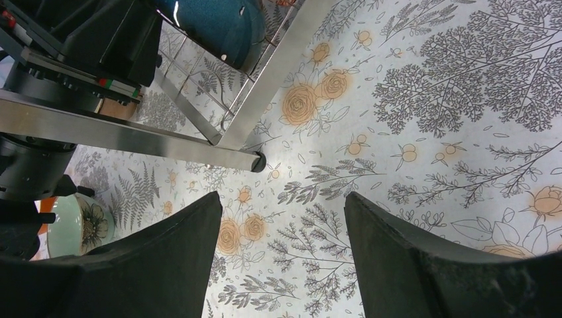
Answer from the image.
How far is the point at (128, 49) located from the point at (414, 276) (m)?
About 0.226 m apart.
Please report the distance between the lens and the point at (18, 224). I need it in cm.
About 22.3 cm.
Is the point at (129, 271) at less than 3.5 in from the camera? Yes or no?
yes
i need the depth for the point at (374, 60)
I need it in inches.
Roughly 10.2 in.
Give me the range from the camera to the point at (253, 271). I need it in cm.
Approximately 31.0 cm.
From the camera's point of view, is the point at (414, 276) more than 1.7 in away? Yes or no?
yes
